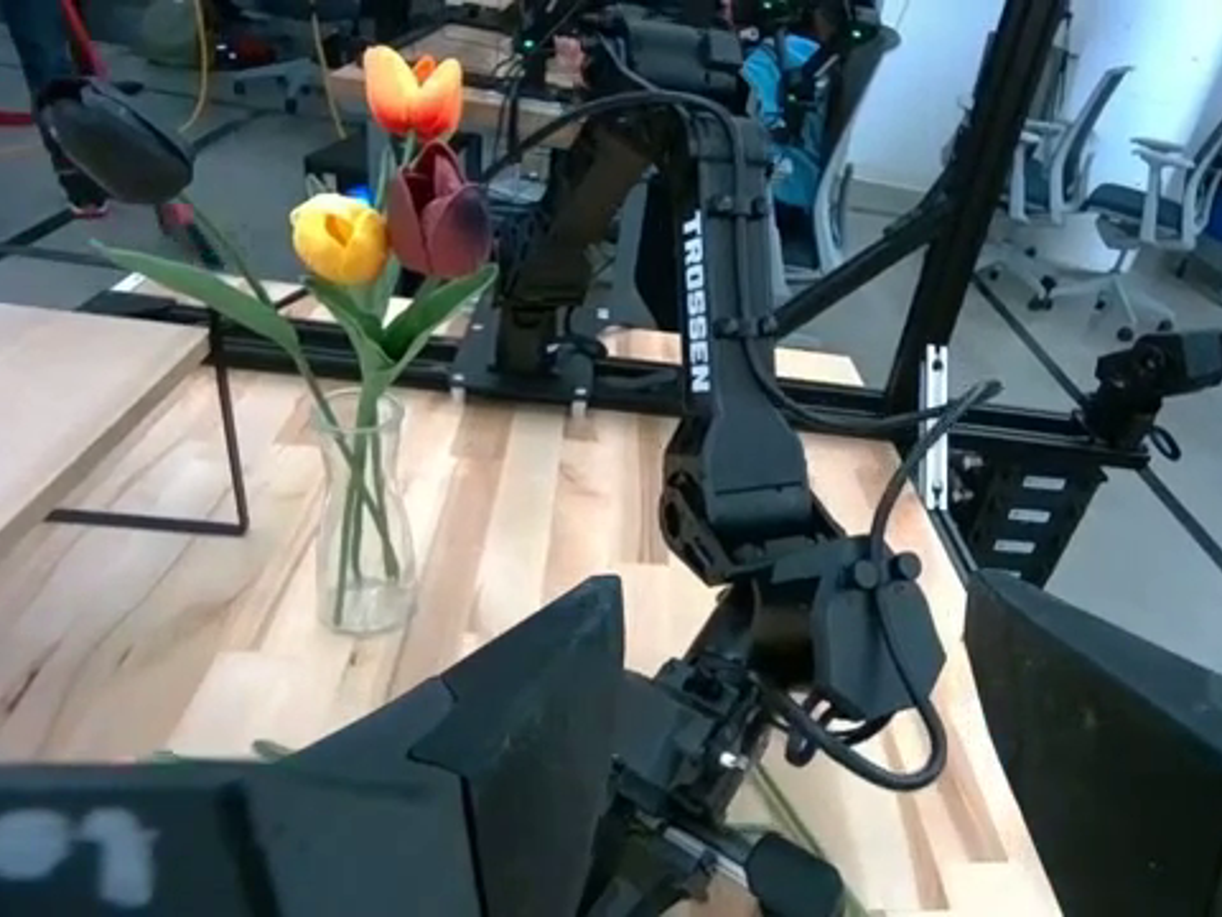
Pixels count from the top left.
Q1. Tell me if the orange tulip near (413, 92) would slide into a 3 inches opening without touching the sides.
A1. yes

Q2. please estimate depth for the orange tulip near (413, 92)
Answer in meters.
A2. 0.414 meters

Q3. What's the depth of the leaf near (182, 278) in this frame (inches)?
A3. 13.1 inches

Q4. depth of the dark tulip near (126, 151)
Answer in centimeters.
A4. 28.0 centimeters

